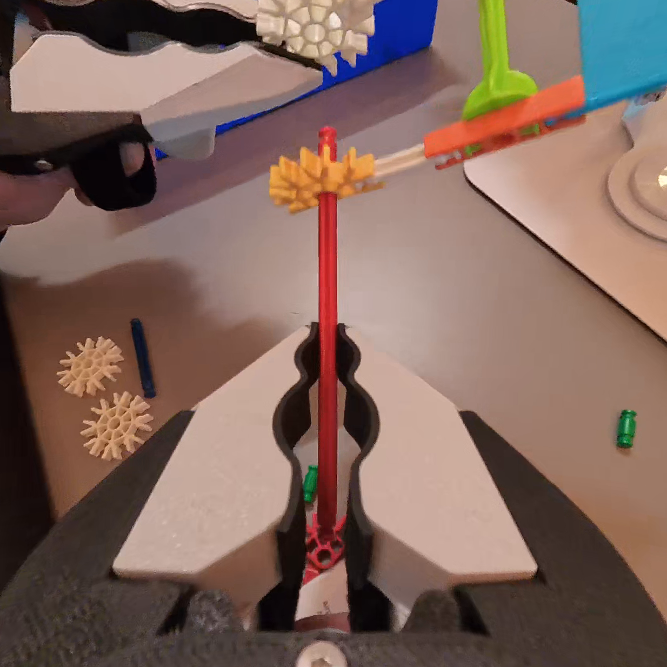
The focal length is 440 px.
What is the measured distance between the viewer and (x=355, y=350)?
11.7 centimetres

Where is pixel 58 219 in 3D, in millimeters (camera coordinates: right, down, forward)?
(-209, -84, 336)

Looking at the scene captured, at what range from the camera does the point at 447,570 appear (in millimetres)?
61

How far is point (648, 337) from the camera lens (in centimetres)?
22.6

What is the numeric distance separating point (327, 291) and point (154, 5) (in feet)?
0.372

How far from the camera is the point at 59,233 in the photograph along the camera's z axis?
32.7 cm

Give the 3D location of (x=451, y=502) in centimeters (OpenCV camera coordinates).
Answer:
(2.0, 2.9, 7.2)

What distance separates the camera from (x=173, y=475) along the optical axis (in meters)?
0.076

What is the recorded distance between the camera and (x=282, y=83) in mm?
159

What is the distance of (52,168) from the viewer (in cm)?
15.5

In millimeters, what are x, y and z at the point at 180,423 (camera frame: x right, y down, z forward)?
(-32, 19, 89)

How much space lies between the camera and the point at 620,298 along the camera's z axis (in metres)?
0.236

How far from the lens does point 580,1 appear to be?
0.329 ft
